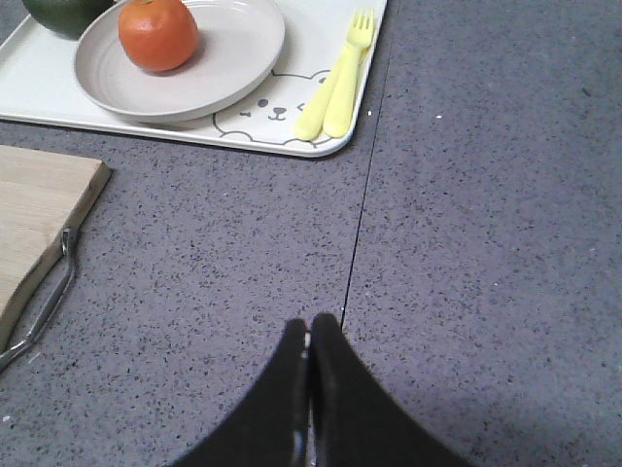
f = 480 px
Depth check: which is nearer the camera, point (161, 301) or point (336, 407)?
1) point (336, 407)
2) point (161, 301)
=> 1
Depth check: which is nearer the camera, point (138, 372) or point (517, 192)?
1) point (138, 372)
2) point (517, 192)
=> 1
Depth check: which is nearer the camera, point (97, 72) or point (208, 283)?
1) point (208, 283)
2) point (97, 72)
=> 1
